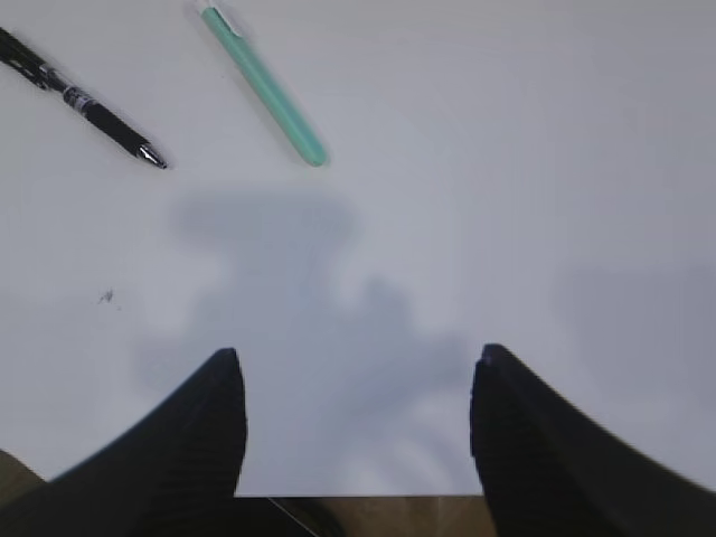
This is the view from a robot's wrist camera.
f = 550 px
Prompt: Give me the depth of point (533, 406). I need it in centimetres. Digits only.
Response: 9.0

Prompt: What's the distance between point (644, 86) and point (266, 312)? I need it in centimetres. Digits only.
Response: 24.9

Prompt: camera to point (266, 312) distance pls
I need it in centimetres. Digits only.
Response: 28.5

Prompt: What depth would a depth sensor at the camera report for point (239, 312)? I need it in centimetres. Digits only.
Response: 28.5

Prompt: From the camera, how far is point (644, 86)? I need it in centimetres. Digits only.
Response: 31.8

